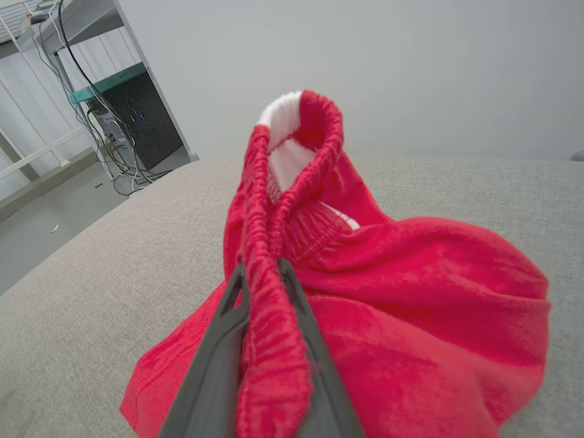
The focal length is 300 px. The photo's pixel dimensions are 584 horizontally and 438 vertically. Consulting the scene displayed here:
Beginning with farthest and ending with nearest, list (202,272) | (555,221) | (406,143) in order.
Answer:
(406,143), (202,272), (555,221)

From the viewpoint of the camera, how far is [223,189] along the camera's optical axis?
1.369 feet

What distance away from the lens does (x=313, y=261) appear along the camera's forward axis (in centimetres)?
12.3

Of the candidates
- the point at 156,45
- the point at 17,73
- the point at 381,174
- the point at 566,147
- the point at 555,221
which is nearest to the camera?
the point at 555,221

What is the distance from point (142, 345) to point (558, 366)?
0.247 meters

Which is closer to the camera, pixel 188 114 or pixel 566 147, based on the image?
pixel 566 147

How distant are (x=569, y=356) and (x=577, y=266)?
6.0 cm

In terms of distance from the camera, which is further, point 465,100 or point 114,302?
point 465,100

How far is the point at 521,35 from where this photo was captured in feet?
1.479

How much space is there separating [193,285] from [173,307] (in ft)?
0.086

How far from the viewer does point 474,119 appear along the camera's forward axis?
53.9 cm

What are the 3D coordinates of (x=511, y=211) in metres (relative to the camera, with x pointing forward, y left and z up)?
(0.225, -0.153, 0.005)

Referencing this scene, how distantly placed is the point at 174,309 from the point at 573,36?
0.588 m

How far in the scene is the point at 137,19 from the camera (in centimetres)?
77.3

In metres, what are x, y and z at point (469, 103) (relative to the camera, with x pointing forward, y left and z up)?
(0.529, -0.286, 0.186)

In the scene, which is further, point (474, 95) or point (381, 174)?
point (474, 95)

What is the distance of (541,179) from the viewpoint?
0.822ft

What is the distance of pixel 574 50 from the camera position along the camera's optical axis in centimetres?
43.1

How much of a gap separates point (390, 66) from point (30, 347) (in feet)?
2.145

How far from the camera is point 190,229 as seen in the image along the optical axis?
1.135 feet

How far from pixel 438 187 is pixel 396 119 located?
14.38 inches

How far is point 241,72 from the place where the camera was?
0.721 meters

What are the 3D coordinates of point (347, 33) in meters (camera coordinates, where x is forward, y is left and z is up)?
(0.560, -0.093, 0.326)
